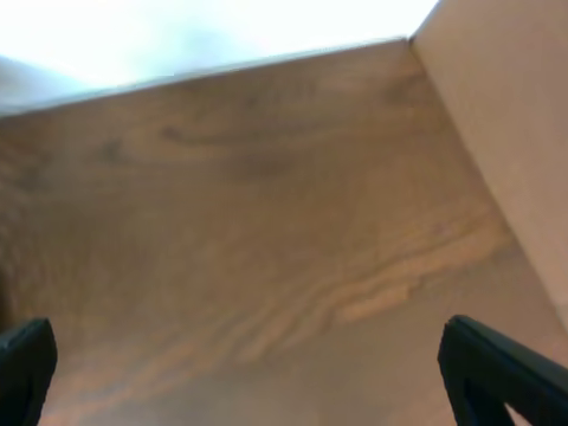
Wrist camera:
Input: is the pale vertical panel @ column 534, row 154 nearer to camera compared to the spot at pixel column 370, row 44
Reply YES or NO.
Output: YES
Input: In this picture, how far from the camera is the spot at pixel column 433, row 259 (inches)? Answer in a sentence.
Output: I'd say 19.2 in.
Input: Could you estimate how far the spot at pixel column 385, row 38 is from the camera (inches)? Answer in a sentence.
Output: That's 22.8 in.
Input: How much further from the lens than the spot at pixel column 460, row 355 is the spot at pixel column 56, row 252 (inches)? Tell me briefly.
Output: Close to 11.8 in.
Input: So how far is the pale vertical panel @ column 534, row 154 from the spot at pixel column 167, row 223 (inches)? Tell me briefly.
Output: 17.0 in or so.
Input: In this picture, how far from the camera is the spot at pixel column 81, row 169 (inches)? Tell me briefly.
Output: Roughly 16.7 in.
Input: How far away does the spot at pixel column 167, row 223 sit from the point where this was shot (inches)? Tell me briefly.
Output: Maybe 16.9 in.
